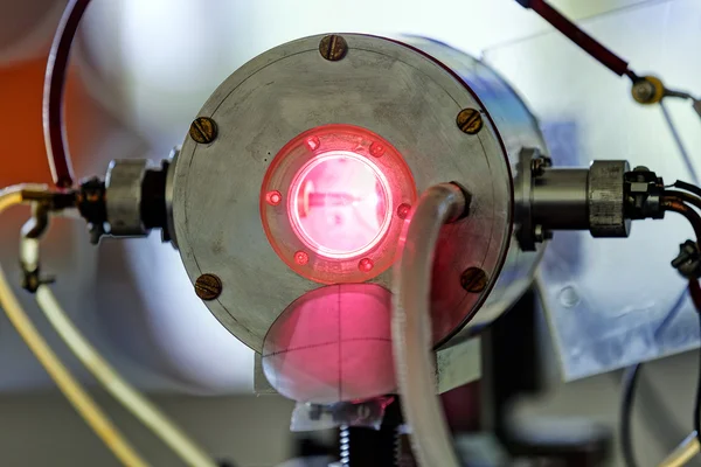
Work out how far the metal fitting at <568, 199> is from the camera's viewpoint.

615 mm.

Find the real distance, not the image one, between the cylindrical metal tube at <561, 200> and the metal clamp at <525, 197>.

16 mm.

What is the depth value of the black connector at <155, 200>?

641 mm.

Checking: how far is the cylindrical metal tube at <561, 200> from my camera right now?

615 mm.

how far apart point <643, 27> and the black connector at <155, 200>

300 mm.

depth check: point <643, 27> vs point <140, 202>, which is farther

Point <643, 27>.

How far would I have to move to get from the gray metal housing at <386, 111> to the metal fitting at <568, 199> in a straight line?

96 mm.

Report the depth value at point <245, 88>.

602 mm.

